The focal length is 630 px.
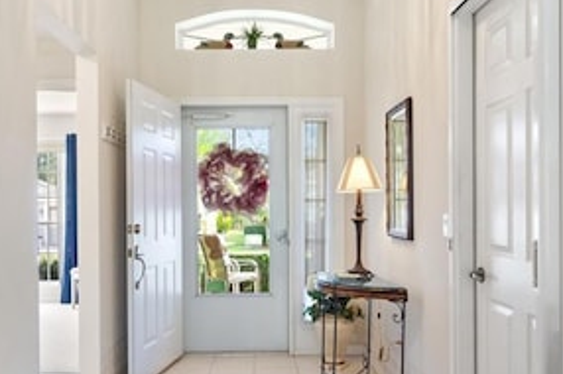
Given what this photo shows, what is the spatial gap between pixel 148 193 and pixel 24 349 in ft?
6.05

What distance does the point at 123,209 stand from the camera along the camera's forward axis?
14.4 ft

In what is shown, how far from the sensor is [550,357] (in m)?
1.85

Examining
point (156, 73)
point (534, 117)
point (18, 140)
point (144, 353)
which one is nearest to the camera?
point (534, 117)

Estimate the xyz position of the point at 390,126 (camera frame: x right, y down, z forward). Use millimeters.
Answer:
(701, -384, 4101)

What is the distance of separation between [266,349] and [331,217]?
1199mm

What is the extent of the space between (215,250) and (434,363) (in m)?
2.41

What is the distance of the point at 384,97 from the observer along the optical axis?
4.30 m

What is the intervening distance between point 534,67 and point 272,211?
3271 millimetres

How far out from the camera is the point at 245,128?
515 centimetres

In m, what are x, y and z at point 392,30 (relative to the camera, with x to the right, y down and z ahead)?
(0.70, -0.99, 4.05)

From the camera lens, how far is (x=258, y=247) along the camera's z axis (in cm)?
514

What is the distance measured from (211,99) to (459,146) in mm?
2644

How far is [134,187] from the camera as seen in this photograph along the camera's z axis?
409cm

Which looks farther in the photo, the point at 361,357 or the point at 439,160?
the point at 361,357

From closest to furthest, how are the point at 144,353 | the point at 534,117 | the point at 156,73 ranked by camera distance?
the point at 534,117, the point at 144,353, the point at 156,73

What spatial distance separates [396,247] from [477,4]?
5.74ft

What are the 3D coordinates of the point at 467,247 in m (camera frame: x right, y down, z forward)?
(0.80, 0.26, 2.75)

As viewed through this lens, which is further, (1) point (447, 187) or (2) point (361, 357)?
(2) point (361, 357)

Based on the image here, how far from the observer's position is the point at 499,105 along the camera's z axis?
250 cm

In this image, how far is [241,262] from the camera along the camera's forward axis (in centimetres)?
515

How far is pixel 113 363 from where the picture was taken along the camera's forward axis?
13.3 ft
